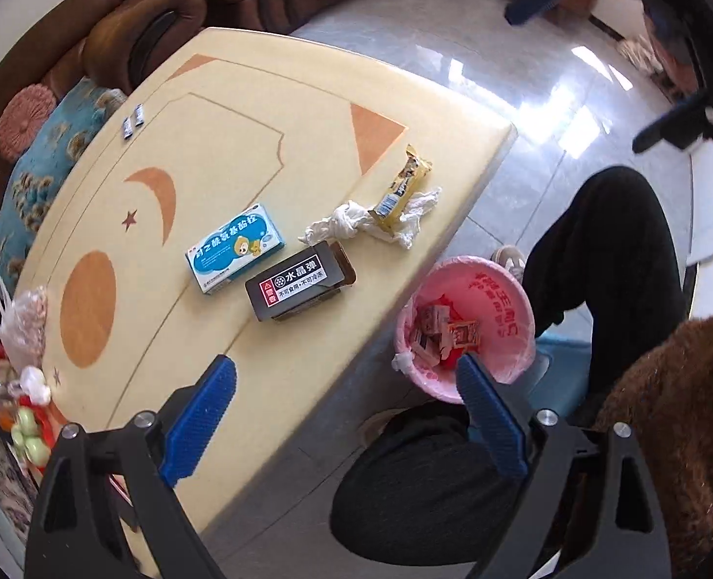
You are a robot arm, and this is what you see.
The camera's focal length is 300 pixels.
[request] Can you see the blue medicine box? Return JSON.
[reply] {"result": true}
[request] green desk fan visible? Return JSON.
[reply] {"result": false}
[request] At which pixel can you see the knotted white tissue, and how far away, in m? Return JSON.
[reply] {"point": [336, 225], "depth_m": 0.306}
[request] Is the camera more than 0.2 m away from the pink liner? Return JSON.
[reply] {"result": true}
